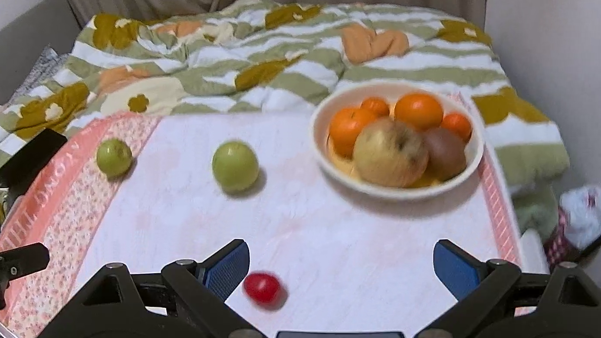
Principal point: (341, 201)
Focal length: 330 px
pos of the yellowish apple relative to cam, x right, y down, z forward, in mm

(47, -11, 290)

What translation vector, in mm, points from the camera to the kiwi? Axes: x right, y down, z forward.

(113, -17, 322)

